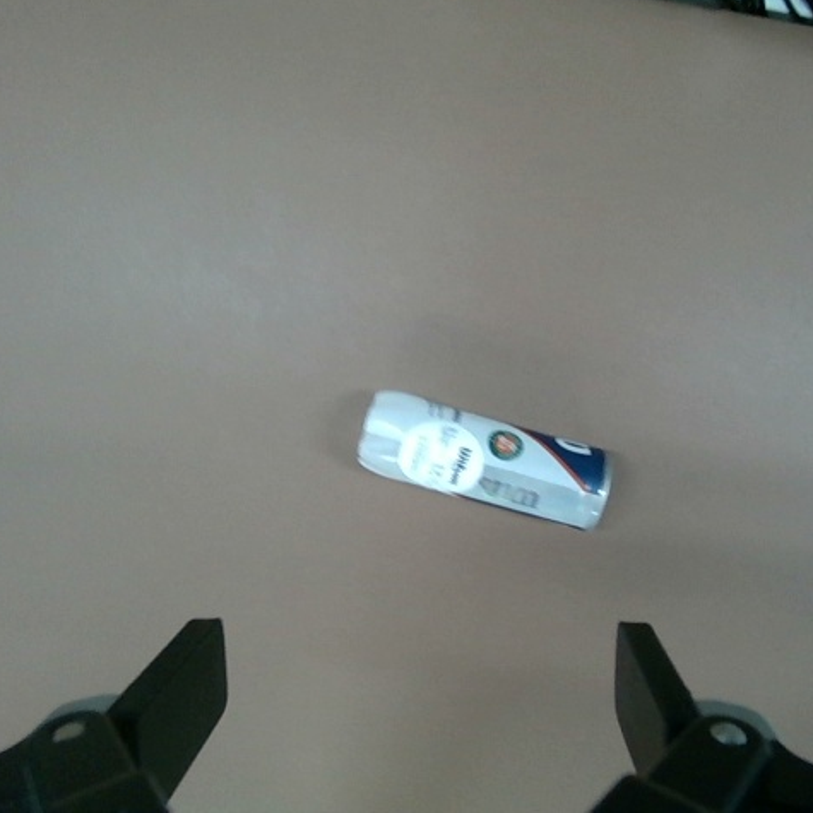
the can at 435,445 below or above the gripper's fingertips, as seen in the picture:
above
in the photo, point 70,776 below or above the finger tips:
below
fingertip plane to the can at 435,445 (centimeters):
40
